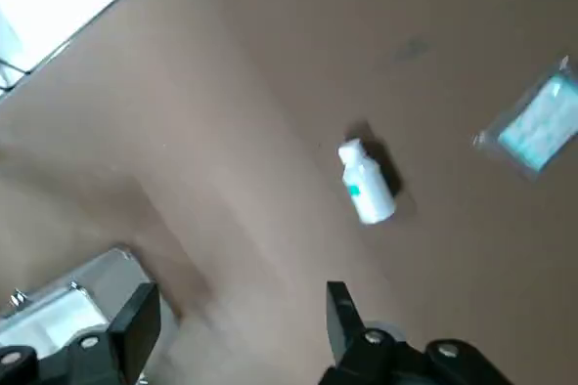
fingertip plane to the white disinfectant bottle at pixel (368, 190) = 30.0 centimeters
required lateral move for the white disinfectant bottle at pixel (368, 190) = Right
